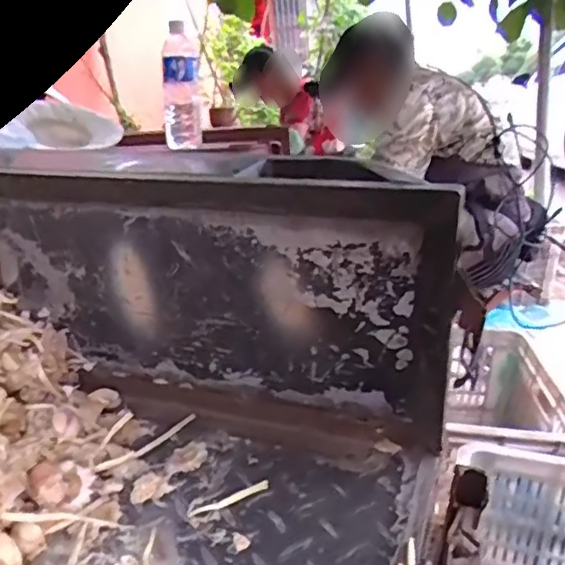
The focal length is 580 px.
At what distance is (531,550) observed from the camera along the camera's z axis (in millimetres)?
822

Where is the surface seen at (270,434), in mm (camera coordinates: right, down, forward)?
(-12, 151, 578)

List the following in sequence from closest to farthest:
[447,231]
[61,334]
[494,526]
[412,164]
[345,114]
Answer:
1. [447,231]
2. [61,334]
3. [494,526]
4. [412,164]
5. [345,114]

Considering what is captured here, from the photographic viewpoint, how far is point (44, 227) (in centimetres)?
57.3

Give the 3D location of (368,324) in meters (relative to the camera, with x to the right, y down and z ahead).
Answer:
(0.073, 0.036, 0.489)

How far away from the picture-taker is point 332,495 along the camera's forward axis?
48.3 cm

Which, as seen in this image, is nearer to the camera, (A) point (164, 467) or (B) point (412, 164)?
(A) point (164, 467)

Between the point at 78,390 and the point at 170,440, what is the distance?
11.9cm

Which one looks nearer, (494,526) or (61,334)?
(61,334)

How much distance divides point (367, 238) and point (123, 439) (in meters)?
0.313

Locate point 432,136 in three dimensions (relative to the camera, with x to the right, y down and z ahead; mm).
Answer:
(319, -311, 1234)

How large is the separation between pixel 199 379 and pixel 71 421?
12.6 centimetres

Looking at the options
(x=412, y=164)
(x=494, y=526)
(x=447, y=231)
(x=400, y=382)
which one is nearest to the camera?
(x=447, y=231)

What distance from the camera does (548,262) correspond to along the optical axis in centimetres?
180.7

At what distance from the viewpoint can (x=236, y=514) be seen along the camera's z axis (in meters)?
0.477

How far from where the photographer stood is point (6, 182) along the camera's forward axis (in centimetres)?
57.4

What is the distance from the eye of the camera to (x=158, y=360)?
59.1 cm

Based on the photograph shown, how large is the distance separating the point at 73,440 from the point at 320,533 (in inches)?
9.49

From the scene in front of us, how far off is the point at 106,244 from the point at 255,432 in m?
0.238

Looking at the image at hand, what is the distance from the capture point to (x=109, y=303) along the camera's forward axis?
57.8 cm

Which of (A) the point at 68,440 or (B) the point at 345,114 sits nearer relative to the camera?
(A) the point at 68,440

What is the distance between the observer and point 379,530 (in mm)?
443

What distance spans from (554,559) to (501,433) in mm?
180
